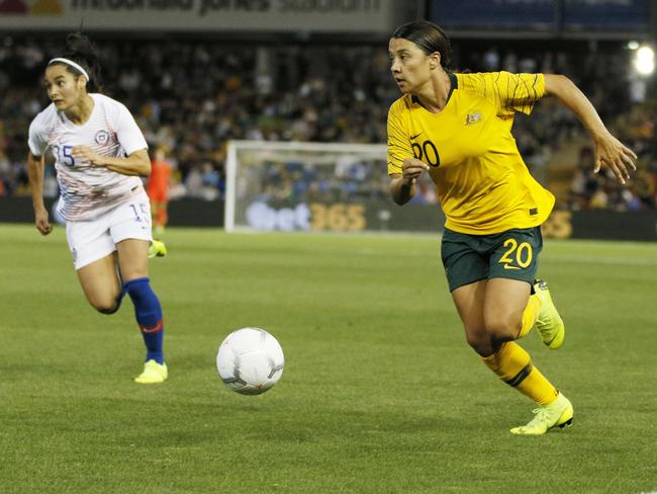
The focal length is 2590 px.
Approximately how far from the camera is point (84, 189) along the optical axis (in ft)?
56.9

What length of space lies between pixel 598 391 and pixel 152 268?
22520 mm

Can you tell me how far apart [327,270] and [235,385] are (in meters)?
25.1

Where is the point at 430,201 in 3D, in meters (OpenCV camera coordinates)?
(2.52, -1.12, 64.31)

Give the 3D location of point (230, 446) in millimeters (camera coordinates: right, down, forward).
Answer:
(-486, 995, 12906)

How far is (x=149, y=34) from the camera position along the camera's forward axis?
7306 centimetres

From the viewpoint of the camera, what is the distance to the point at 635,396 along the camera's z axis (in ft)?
54.8

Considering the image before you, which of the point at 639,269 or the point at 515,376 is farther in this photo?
the point at 639,269

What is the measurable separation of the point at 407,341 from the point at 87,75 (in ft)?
21.7

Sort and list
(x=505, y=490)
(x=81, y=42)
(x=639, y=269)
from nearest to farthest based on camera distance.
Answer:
(x=505, y=490)
(x=81, y=42)
(x=639, y=269)

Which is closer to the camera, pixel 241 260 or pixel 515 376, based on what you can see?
pixel 515 376

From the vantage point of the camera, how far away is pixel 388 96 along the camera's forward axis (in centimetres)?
7637

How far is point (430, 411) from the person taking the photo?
15.4 metres

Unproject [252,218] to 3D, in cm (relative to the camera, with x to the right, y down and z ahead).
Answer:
(-191, -72, 6475)

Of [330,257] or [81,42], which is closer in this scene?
[81,42]

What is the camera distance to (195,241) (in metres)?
53.9

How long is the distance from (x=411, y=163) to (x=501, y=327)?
3.85 ft

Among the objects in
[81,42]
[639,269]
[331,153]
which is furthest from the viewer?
[331,153]

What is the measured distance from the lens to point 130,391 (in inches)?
651

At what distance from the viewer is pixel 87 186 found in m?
17.3

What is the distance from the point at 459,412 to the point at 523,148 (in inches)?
2187

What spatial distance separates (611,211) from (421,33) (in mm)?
49305

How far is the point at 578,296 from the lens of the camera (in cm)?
3237
